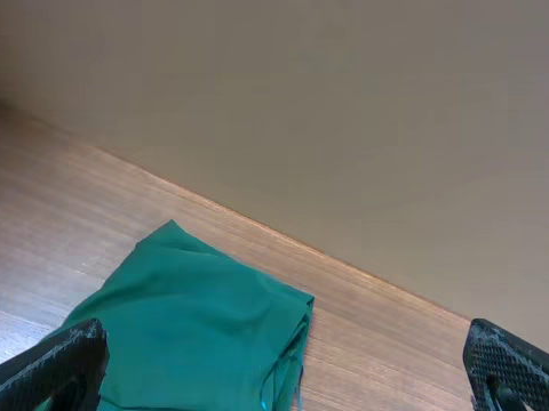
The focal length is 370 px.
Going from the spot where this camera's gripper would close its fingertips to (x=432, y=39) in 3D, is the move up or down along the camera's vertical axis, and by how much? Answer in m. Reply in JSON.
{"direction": "up", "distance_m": 0.191}

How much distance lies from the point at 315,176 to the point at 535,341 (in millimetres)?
490

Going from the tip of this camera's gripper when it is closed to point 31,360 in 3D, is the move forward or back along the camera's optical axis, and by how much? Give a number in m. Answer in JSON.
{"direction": "back", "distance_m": 0.023}

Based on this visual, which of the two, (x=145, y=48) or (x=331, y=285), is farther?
(x=331, y=285)

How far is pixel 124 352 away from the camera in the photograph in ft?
1.287

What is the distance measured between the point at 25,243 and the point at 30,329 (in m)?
0.114

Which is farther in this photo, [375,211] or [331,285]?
[331,285]

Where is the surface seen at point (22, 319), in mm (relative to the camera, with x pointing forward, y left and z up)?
(419, 279, -126)

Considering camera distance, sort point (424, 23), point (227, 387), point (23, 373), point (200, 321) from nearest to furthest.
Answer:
point (23, 373), point (424, 23), point (227, 387), point (200, 321)

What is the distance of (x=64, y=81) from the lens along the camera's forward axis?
0.524 meters

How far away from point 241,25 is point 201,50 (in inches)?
2.42

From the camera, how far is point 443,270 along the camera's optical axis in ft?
1.826

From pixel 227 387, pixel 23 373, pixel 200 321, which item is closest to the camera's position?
pixel 23 373

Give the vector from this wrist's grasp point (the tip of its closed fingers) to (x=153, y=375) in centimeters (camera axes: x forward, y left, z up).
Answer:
(29.7, 12.9, -14.4)

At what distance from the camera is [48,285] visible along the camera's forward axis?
44.9 centimetres

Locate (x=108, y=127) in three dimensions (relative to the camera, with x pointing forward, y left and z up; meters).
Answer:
(0.562, 0.247, 0.117)

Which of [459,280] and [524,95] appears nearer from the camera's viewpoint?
[524,95]

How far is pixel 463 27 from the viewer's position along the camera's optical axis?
327 millimetres

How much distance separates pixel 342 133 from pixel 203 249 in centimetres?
24.9

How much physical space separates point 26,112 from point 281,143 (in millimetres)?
419

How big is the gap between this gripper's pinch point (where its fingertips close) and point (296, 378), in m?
0.393

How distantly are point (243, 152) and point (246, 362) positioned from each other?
0.884 feet

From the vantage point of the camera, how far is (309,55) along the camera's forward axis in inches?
15.40

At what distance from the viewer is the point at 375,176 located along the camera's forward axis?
47.3 cm

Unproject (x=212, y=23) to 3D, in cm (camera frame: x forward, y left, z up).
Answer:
(40.1, 6.7, 19.6)

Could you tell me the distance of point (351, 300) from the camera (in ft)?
1.857

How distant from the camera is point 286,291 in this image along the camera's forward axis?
1.564 feet
